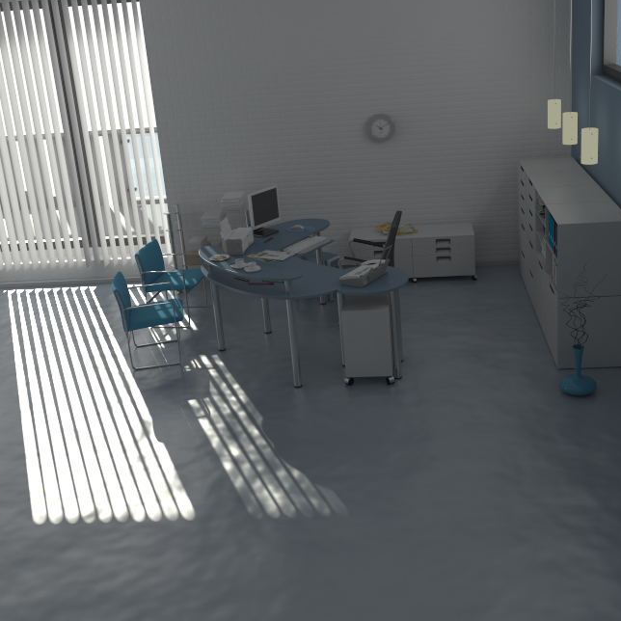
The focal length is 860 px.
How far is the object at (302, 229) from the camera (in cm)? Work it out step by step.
Edges: (287, 228), (315, 230)
Actual size: about 26.2 cm
Apparent size = sqrt((315 - 287)^2 + (230 - 228)^2) = 28 px
Distance = focal length * actual size / apparent size = 860 * 26.2 / 28 = 804.7 cm
